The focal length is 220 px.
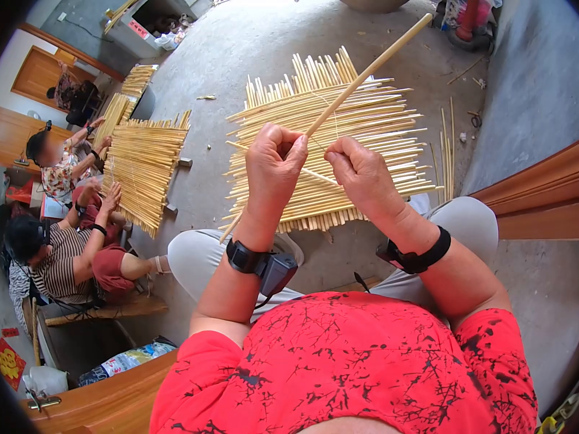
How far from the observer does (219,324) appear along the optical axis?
10.96 inches

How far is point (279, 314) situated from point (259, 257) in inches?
3.06

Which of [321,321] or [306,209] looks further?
[306,209]

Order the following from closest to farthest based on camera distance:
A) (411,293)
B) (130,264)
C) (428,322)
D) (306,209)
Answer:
1. (428,322)
2. (411,293)
3. (306,209)
4. (130,264)

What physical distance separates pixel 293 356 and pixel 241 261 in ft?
0.451

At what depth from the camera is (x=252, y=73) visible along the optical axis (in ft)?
3.225

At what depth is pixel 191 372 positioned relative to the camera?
17.1 centimetres

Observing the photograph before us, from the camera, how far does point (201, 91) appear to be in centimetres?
108.2

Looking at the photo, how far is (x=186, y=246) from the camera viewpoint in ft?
1.375

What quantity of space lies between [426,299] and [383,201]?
0.680 feet

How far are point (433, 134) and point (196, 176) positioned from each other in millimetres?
1070

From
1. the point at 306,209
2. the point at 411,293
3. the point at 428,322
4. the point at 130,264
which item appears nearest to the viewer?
the point at 428,322

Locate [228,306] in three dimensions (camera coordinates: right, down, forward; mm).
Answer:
(-87, 127, 290)

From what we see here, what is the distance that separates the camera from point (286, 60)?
90.8 cm

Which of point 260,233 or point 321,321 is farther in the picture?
point 260,233

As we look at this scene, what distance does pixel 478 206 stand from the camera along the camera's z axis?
0.257 metres

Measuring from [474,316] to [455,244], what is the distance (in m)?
0.109

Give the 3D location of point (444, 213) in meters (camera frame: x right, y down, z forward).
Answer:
(0.257, -0.005, 0.305)

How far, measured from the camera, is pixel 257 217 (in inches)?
10.44

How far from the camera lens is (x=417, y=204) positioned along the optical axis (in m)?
0.654

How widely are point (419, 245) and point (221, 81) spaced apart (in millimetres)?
1260

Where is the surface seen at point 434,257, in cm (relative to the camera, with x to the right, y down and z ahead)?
(17.5, 5.0, 22.6)
